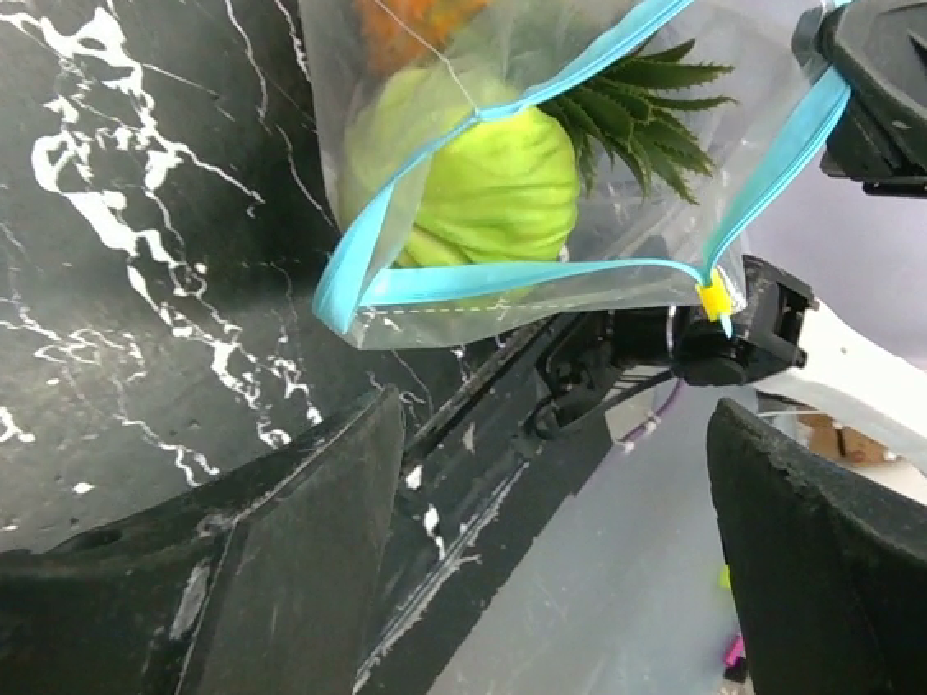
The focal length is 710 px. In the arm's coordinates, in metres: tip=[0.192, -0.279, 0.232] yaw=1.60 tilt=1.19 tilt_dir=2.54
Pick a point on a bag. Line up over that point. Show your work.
Bag: at (526, 132)
Going straight down, the gripper lands at: (97, 355)
Gap right in the image ≈ 0.079 m
Gap up in the image ≈ 0.082 m
Image right, in the arm's axes = (cos(yaw), sin(yaw)) = (cos(1.60), sin(1.60)) = (-0.029, 1.000)
Image up, in the arm's axes = (-sin(yaw), cos(yaw)) = (-1.000, -0.029)
Move = gap right × image right + gap up × image up = 0.079 × (-0.029, 1.000) + 0.082 × (-1.000, -0.029) = (-0.084, 0.077) m
Goal = tip + move = (0.192, -0.279) + (-0.084, 0.077) = (0.108, -0.202) m
Distance to move = √((-0.084)² + 0.077²) = 0.114 m
Lined up before moving (within 0.02 m)? 0.114 ≥ 0.02, so no
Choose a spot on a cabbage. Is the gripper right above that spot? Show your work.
Cabbage: at (502, 189)
Going straight down, the gripper lands at: (97, 355)
Gap right in the image ≈ 0.075 m
Gap up in the image ≈ 0.061 m
Image right, in the arm's axes = (cos(yaw), sin(yaw)) = (cos(1.60), sin(1.60)) = (-0.029, 1.000)
Image up, in the arm's axes = (-sin(yaw), cos(yaw)) = (-1.000, -0.029)
Move = gap right × image right + gap up × image up = 0.075 × (-0.029, 1.000) + 0.061 × (-1.000, -0.029) = (-0.063, 0.073) m
Goal = tip + move = (0.192, -0.279) + (-0.063, 0.073) = (0.129, -0.206) m
Distance to move = √((-0.063)² + 0.073²) = 0.096 m
Lined up (within 0.02 m)? 0.096 ≥ 0.02, so no
